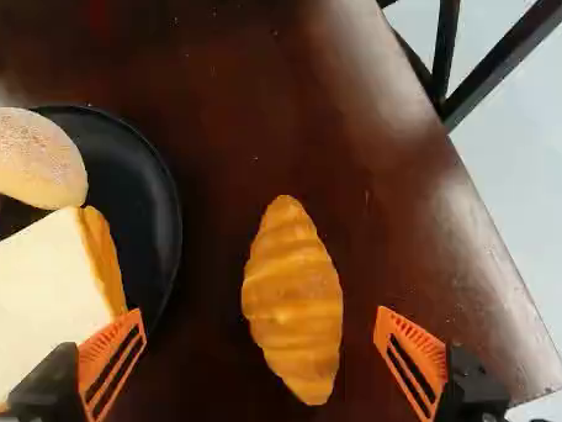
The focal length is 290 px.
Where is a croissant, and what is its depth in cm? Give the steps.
Location: (292, 296)
Edges: (292, 198), (292, 391)
Size in the image = 391 - 198 = 193 px
Physical size ≈ 13.2 cm
Distance = focal length * physical size / size in the image = 290 * 13.2 / 193 = 19.8 cm
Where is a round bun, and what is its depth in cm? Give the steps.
Location: (14, 151)
Edges: (5, 194), (39, 115)
Size in the image = sqrt((39 - 5)^2 + (194 - 115)^2) = 86 px
Physical size ≈ 6.5 cm
Distance = focal length * physical size / size in the image = 290 * 6.5 / 86 = 21.9 cm
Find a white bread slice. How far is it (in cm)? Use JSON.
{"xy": [43, 288], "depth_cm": 19.2}
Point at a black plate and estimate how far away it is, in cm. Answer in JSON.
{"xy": [131, 183], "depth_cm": 25.1}
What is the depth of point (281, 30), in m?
0.284
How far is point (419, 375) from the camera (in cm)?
13.3
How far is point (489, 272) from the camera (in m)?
0.221
